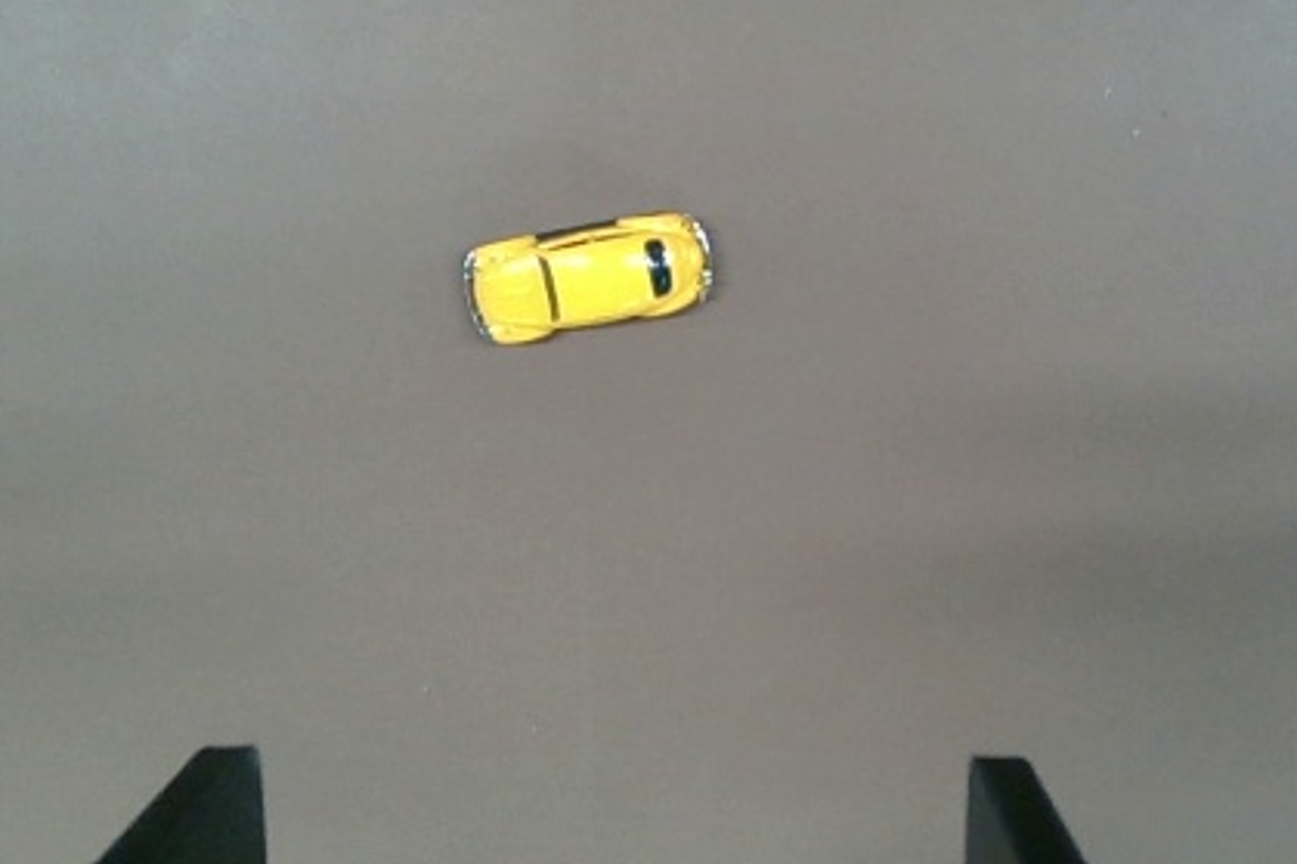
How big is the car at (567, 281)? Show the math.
Actual span ≈ 11.3 cm
Edge pixels: (468, 300), (711, 254)
Apparent span = √((711 − 468)² + (300 − 254)²) = 247 px
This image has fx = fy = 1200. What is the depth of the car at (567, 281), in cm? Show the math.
Distance = focal length × actual span ÷ apparent span = 1200 × 11.3 ÷ 247 = 54.9 cm
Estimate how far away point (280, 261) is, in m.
0.57
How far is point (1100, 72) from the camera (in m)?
0.55
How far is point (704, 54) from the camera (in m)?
0.55
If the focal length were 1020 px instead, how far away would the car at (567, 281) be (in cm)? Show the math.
Distance = focal length × actual span ÷ apparent span = 1020 × 11.3 ÷ 247 = 46.7 cm
